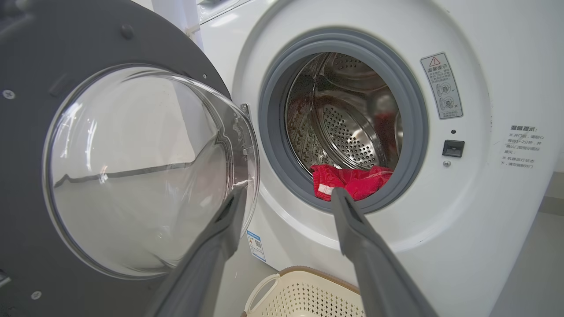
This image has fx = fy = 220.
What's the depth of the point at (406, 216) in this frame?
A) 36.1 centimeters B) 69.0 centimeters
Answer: A) 36.1 centimeters
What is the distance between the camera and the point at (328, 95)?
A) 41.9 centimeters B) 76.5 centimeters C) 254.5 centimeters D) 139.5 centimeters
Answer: B) 76.5 centimeters
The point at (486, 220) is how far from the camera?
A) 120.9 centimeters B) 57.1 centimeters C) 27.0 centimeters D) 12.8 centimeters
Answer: C) 27.0 centimeters
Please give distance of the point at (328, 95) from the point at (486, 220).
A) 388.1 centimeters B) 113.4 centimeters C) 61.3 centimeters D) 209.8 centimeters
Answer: C) 61.3 centimeters
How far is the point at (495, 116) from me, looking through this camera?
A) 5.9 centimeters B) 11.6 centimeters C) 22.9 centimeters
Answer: C) 22.9 centimeters
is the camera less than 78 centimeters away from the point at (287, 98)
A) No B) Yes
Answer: B) Yes
